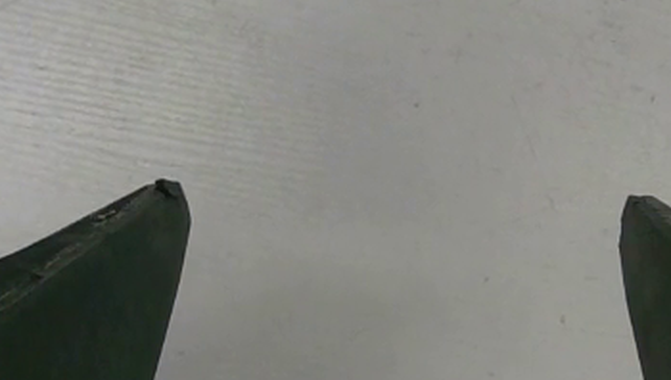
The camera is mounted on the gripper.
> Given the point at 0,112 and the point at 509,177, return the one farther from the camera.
The point at 509,177.
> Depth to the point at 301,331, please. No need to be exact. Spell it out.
Thirty centimetres.
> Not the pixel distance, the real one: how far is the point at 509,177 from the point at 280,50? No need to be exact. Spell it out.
Ten centimetres.
